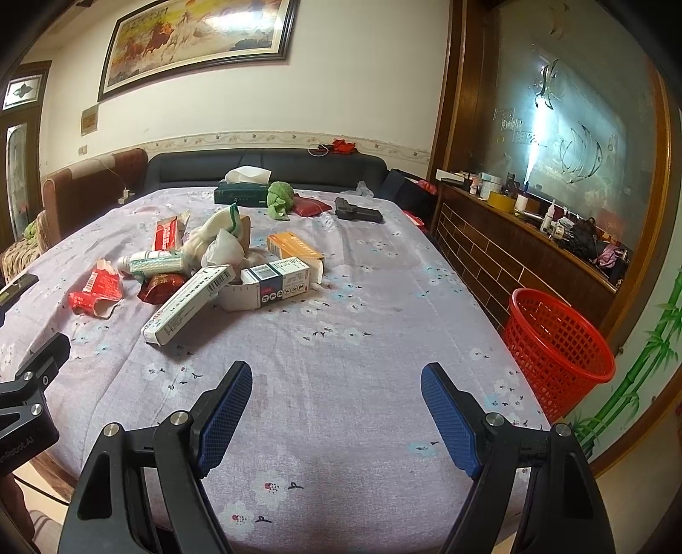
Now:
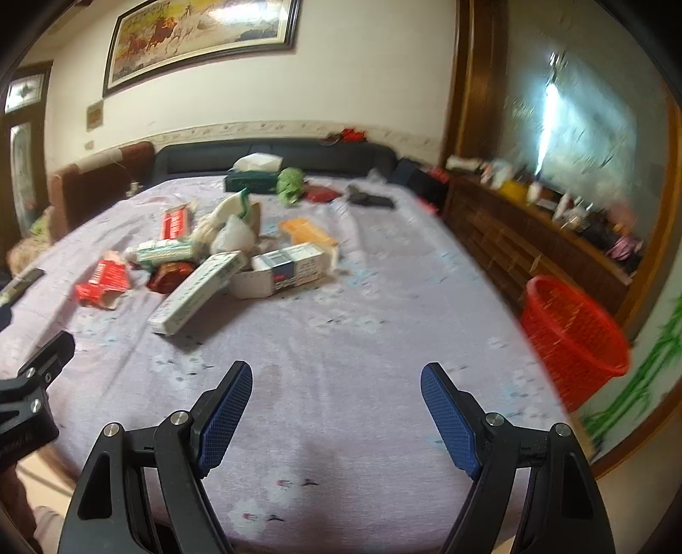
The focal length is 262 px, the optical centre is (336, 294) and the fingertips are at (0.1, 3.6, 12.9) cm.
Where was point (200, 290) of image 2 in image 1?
[191, 301]
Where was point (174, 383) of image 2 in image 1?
[166, 391]
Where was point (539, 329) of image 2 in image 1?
[522, 339]
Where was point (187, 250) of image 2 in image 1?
[178, 262]
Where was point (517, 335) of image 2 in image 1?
[501, 345]
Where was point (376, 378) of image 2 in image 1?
[359, 388]
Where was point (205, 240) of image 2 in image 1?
[196, 252]
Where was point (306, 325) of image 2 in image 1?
[292, 337]
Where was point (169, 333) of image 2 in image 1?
[160, 343]
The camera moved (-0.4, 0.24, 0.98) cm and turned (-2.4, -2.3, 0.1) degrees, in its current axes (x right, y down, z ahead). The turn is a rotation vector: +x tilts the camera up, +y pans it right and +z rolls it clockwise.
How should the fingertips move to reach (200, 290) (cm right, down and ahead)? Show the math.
Same point in image 1: (191, 301)
Lens distortion: too large to triangulate
Depth by eye ≈ 21.1 cm
Right of the camera ≈ -12.1 cm
Down from the camera ≈ -0.4 cm
From the fingertips = (right, down, depth) - fingertips = (-12.1, -0.4, 21.1) - (0.1, 3.6, 12.9) = (-12.2, -4.0, 8.2) cm
If I closed now, would that point be between the fingertips? no
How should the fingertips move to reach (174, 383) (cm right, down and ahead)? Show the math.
Same point in image 1: (166, 391)
Lens distortion: too large to triangulate
Depth by eye ≈ 17.0 cm
Right of the camera ≈ -12.8 cm
Down from the camera ≈ 7.1 cm
From the fingertips = (right, down, depth) - fingertips = (-12.8, 7.1, 17.0) - (0.1, 3.6, 12.9) = (-12.9, 3.5, 4.1) cm
If I closed now, would that point be between the fingertips? no
